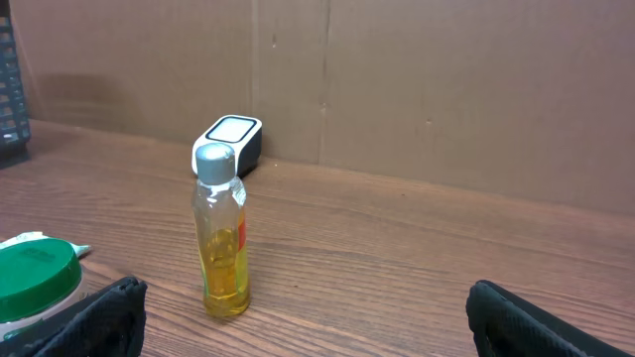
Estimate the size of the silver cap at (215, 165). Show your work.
Physical span ~ 3.3 cm
Opposite edges: (213, 143), (217, 183)
Apparent span = sqrt((217 - 213)**2 + (183 - 143)**2) = 40 px
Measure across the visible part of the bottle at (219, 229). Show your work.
Physical span ~ 4.0 cm
Opposite edges: (197, 230), (244, 228)
Apparent span = sqrt((244 - 197)**2 + (230 - 228)**2) = 47 px
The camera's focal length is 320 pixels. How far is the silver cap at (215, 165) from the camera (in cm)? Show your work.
Distance from the camera = focal length * physical span / apparent span = 320 * 3.3 / 40 = 26.4 cm
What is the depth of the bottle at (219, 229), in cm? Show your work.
Distance from the camera = focal length * physical span / apparent span = 320 * 4.0 / 47 = 27.2 cm
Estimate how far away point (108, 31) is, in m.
0.686
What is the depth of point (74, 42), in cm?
72.2
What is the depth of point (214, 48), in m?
0.630
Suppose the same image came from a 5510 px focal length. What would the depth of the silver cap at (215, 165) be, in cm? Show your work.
Distance from the camera = focal length * physical span / apparent span = 5510 * 3.3 / 40 = 454.6 cm
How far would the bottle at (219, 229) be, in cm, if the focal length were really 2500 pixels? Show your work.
Distance from the camera = focal length * physical span / apparent span = 2500 * 4.0 / 47 = 212.8 cm
